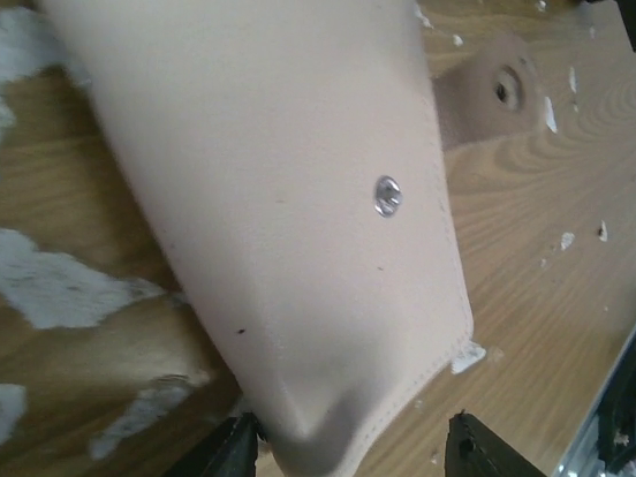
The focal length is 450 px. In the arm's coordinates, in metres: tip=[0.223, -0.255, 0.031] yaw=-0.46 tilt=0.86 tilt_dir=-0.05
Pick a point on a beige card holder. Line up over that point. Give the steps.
Beige card holder: pixel (271, 127)
Where the gripper would land: (334, 435)
Error right in the image ≈ -0.015 m
Error up in the image ≈ 0.063 m
Image right, in the arm's axes = (cos(yaw), sin(yaw)) = (cos(-0.46), sin(-0.46)) = (0.896, -0.444)
Image up, in the arm's axes = (-sin(yaw), cos(yaw)) = (0.444, 0.896)
Move = error right * image right + error up * image up = -0.015 * (0.896, -0.444) + 0.063 * (0.444, 0.896) = (0.015, 0.063) m
New position = tip + move = (0.223, -0.255) + (0.015, 0.063) = (0.238, -0.192) m
Distance to move = sqrt(0.015^2 + 0.063^2) = 0.065 m
Already lined up (within 0.02 m)? 0.065 >= 0.02, so no
